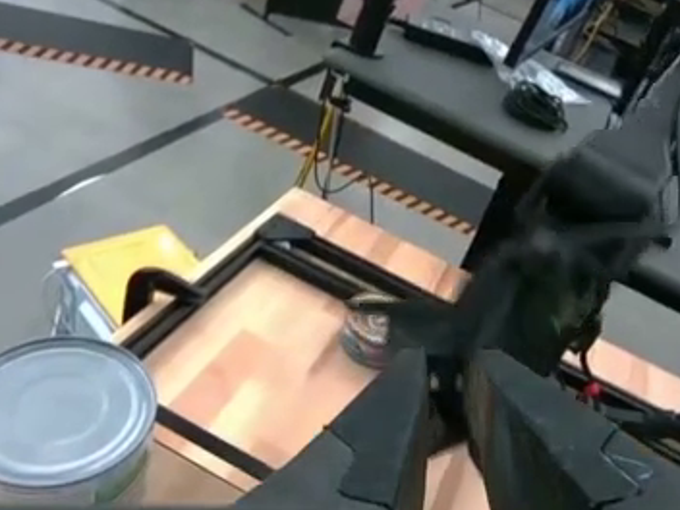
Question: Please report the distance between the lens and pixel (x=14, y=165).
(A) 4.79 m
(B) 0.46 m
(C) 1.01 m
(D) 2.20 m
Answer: D

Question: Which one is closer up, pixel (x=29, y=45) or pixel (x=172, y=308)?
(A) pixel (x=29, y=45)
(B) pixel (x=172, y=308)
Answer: B

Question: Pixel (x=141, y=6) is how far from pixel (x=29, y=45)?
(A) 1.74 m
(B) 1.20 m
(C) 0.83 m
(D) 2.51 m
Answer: C

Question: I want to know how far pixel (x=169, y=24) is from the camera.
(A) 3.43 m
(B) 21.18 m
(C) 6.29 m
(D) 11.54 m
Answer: A

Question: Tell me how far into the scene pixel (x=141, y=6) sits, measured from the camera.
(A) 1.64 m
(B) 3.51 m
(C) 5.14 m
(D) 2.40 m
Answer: B

